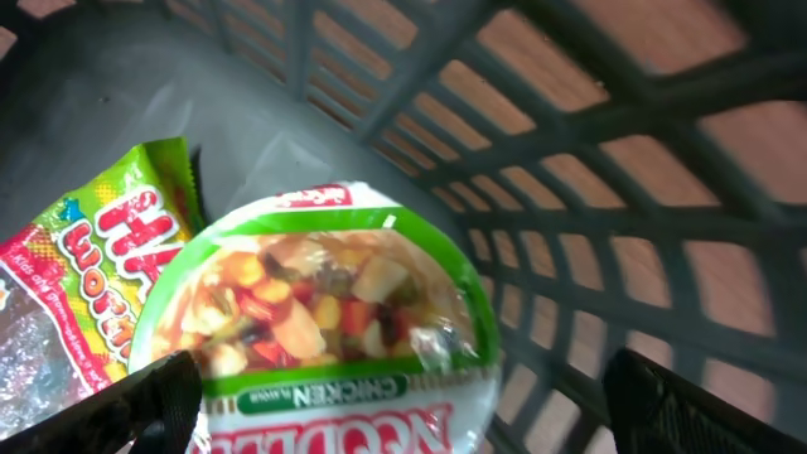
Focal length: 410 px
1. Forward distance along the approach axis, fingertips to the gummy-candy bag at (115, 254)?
~6.6 centimeters
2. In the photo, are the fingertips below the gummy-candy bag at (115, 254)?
yep
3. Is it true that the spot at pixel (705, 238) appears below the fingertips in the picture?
nope
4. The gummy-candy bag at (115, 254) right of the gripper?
nope
